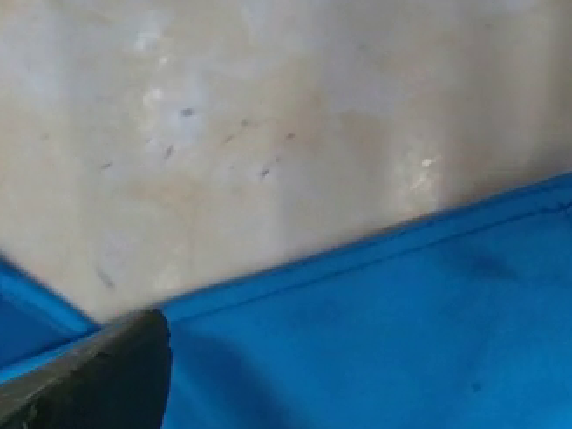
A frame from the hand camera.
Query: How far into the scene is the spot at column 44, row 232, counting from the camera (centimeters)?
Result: 22.3 cm
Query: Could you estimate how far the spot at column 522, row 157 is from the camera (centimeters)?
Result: 17.0 cm
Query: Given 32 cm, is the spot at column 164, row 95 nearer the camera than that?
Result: yes
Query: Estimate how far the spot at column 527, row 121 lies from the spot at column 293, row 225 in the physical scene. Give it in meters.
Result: 0.065 m
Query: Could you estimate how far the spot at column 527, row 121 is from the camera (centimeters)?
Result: 16.7 cm
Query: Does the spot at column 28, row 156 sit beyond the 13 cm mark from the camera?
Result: yes
